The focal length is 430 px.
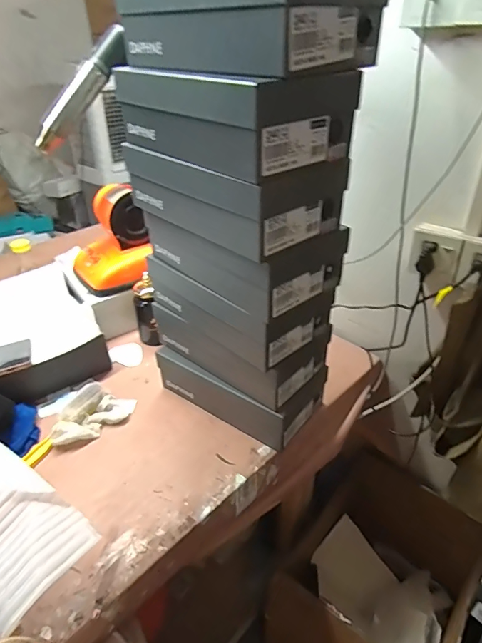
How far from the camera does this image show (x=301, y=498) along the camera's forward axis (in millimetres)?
983

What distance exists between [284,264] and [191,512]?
16.07 inches

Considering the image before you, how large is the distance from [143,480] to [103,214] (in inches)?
24.60

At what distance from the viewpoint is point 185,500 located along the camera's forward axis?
68.0 cm

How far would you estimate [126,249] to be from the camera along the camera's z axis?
1.010m

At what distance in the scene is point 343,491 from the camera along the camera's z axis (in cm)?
101.1

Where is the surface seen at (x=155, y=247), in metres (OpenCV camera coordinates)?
(-0.145, -0.127, 0.733)

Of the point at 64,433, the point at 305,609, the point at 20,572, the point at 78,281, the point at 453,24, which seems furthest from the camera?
the point at 78,281

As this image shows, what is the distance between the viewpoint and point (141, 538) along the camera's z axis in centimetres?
62.6

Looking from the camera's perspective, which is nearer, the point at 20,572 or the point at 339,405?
the point at 20,572

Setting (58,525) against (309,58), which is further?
(58,525)

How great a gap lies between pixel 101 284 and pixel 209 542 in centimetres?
59.4

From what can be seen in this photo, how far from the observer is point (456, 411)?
771 millimetres

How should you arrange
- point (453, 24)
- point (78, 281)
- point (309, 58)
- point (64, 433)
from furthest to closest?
1. point (78, 281)
2. point (64, 433)
3. point (453, 24)
4. point (309, 58)

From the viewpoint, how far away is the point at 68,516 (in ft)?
1.850

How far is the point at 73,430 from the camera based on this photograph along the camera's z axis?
772mm

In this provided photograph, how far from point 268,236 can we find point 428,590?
1083mm

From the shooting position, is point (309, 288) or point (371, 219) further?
point (371, 219)

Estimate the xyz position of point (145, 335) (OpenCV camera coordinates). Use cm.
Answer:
(-23.0, 3.3, 103.1)

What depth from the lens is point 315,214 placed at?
1.798 feet

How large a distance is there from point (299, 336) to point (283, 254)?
0.172 m

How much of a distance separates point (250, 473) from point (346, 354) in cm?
36.7

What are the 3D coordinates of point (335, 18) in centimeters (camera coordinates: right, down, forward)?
(9.3, -29.9, 42.4)
